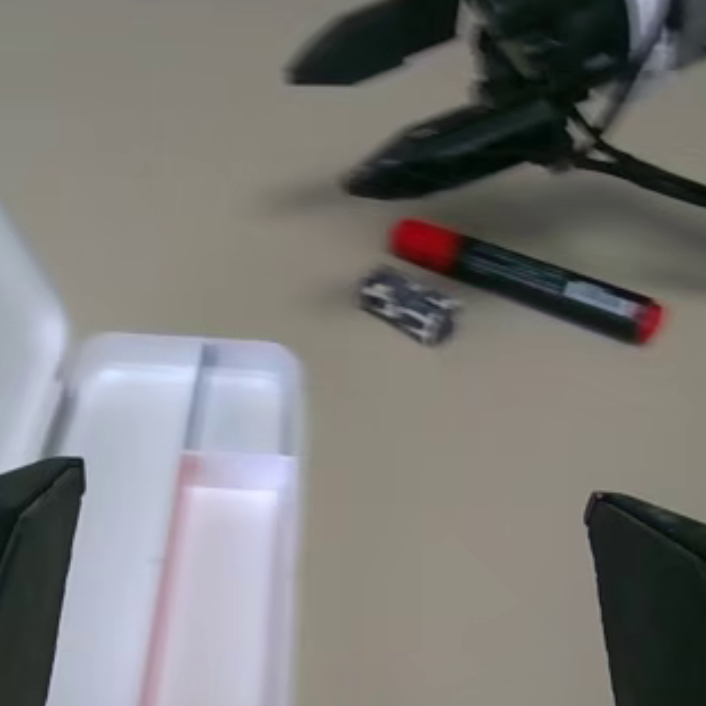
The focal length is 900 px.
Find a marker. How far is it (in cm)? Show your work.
Location: (586, 300)
Edge pixels: (394, 232), (657, 326)
Apparent size = √((657 − 394)² + (326 − 232)²) = 279 px
True size ≈ 12.0 cm
Distance = focal length × true size / apparent size = 900 × 12.0 / 279 = 38.7 cm
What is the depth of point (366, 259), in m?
0.399
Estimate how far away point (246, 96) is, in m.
0.513
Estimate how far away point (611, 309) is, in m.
0.361
